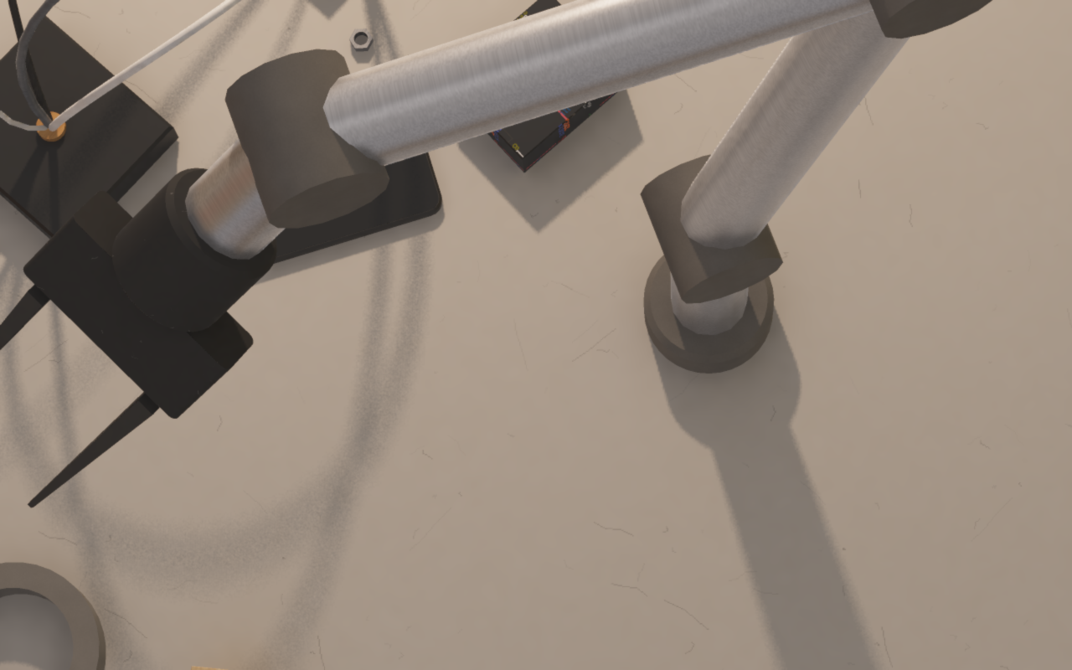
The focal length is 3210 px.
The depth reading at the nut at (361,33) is 2.03 m.
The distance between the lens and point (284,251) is 1.99 m.
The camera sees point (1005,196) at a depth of 1.99 m.
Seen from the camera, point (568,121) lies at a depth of 1.99 m.
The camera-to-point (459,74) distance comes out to 1.49 m.
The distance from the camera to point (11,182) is 1.99 m.
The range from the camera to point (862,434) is 1.96 m.
